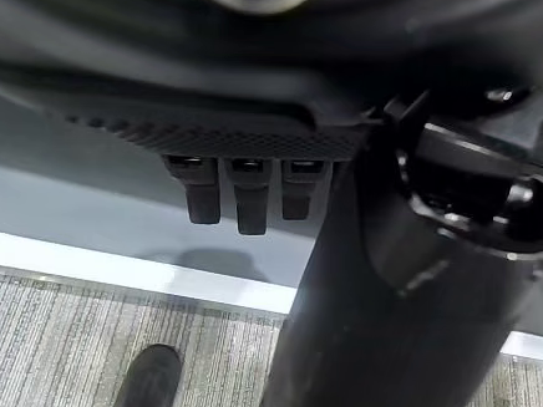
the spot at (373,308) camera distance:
7 cm
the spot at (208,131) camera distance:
7 cm
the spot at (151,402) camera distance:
48 cm
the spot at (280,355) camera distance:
10 cm
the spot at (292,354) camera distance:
9 cm
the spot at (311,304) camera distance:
8 cm
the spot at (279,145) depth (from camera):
7 cm
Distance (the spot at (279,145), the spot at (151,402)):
51 cm
